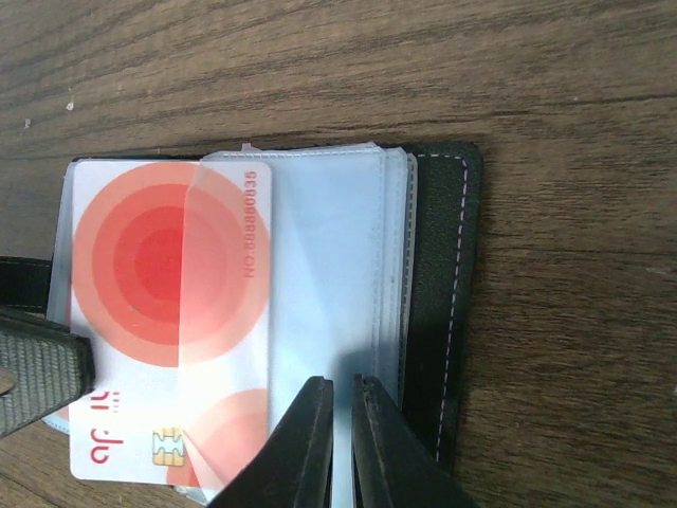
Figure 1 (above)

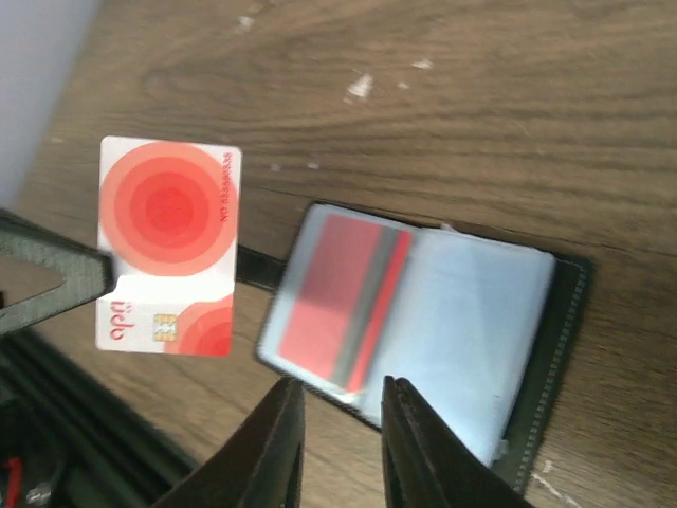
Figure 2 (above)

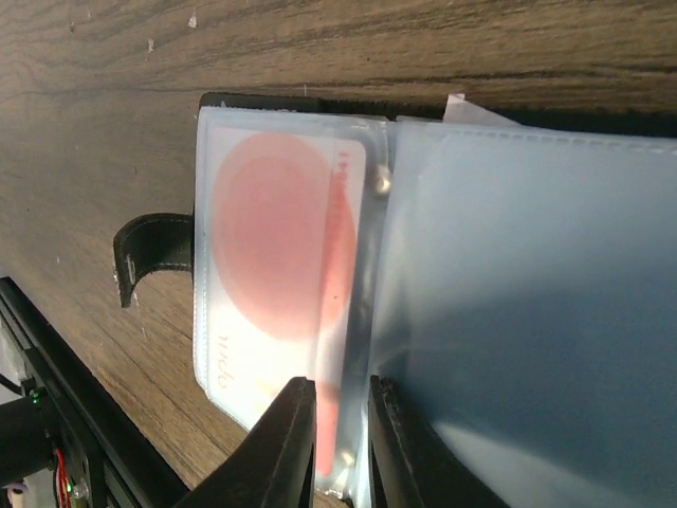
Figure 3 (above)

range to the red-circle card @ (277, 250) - 10 centimeters
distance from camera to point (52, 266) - 32 centimeters
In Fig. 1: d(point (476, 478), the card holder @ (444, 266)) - 5 centimeters
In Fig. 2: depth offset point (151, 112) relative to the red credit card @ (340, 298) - 18 centimeters
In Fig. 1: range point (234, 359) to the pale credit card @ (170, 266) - 3 centimeters
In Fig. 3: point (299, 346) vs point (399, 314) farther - point (299, 346)
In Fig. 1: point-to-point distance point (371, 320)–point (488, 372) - 3 centimeters
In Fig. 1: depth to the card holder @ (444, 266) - 9 centimeters
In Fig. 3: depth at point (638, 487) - 6 centimeters
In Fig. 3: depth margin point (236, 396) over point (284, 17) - 2 centimeters
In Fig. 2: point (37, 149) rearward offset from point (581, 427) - 39 centimeters
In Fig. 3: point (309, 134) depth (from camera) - 9 centimeters
